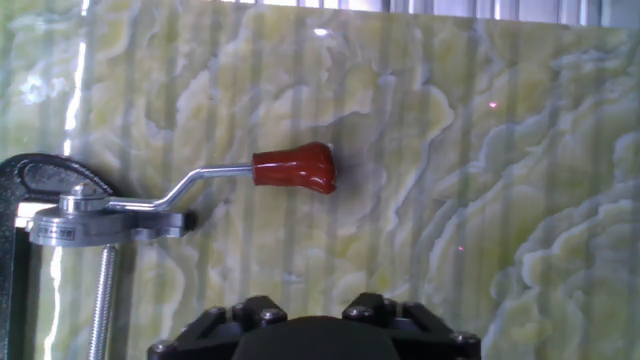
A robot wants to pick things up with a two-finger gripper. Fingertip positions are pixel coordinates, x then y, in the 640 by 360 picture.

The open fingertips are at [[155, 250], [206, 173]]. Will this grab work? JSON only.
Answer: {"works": false, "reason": "finger_hits_object"}

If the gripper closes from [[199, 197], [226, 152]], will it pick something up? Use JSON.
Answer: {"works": false, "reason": "finger_hits_object"}

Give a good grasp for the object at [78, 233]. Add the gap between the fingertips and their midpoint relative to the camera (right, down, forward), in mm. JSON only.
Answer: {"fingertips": [[167, 173], [209, 206]], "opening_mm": 48, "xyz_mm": [-122, 13, 411]}

